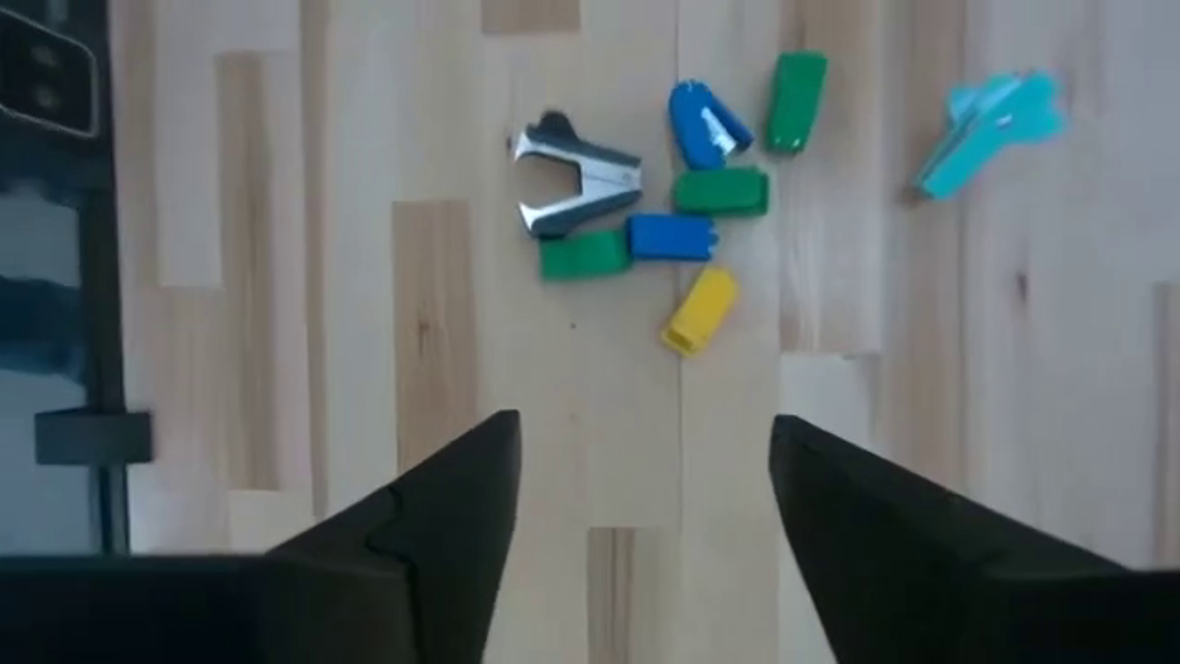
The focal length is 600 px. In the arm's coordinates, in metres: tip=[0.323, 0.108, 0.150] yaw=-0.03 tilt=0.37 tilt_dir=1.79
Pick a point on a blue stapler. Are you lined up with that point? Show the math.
Blue stapler: pixel (1005, 113)
Where the gripper would land: (650, 374)
Gap right in the image ≈ 0.131 m
Gap up in the image ≈ 0.100 m
Image right, in the arm's axes = (cos(yaw), sin(yaw)) = (cos(-0.03), sin(-0.03)) = (1.000, -0.030)
Image up, in the arm's axes = (-sin(yaw), cos(yaw)) = (0.030, 1.000)
Move = gap right * image right + gap up * image up = 0.131 * (1.000, -0.030) + 0.100 * (0.030, 1.000) = (0.134, 0.096) m
Target = tip + move = (0.323, 0.108) + (0.134, 0.096) = (0.457, 0.204) m
Distance to move = sqrt(0.134^2 + 0.096^2) = 0.165 m
Lined up (within 0.02 m)? 0.165 >= 0.02, so no
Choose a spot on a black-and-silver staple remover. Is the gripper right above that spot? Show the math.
Black-and-silver staple remover: pixel (609, 166)
Where the gripper would land: (650, 374)
Gap right in the image ≈ -0.018 m
Gap up in the image ≈ 0.090 m
Image right, in the arm's axes = (cos(yaw), sin(yaw)) = (cos(-0.03), sin(-0.03)) = (1.000, -0.030)
Image up, in the arm's axes = (-sin(yaw), cos(yaw)) = (0.030, 1.000)
Move = gap right * image right + gap up * image up = -0.018 * (1.000, -0.030) + 0.090 * (0.030, 1.000) = (-0.015, 0.091) m
Target = tip + move = (0.323, 0.108) + (-0.015, 0.091) = (0.308, 0.199) m
Distance to move = sqrt((-0.015)^2 + 0.091^2) = 0.092 m
Lined up (within 0.02 m)? 0.092 >= 0.02, so no
